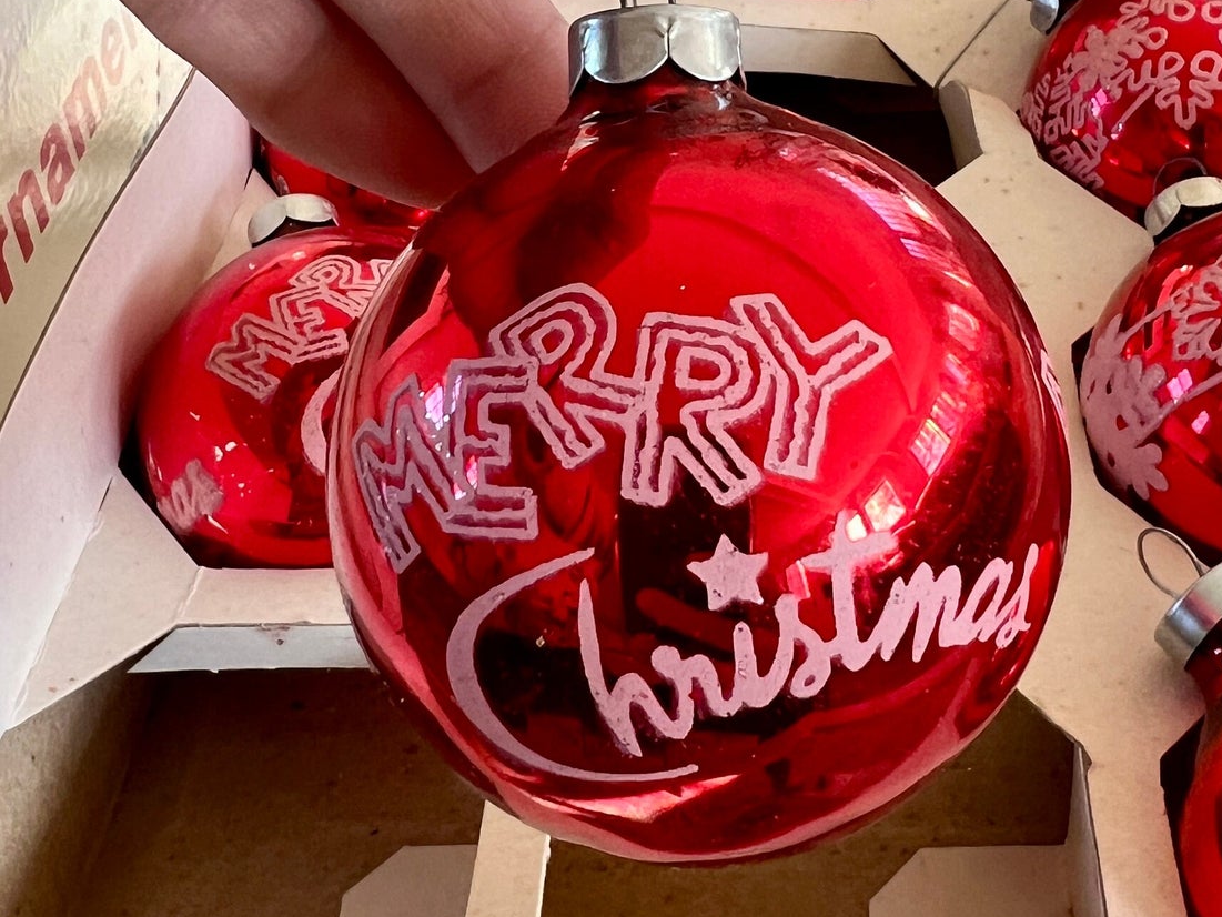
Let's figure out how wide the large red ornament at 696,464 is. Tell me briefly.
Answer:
The large red ornament at 696,464 is roughly 62 mm across.
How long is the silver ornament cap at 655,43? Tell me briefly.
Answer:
The longest measurement of the silver ornament cap at 655,43 is around 16 mm.
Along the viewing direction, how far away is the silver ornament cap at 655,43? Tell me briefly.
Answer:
From the viewpoint of this photo, the silver ornament cap at 655,43 is 236 mm away.
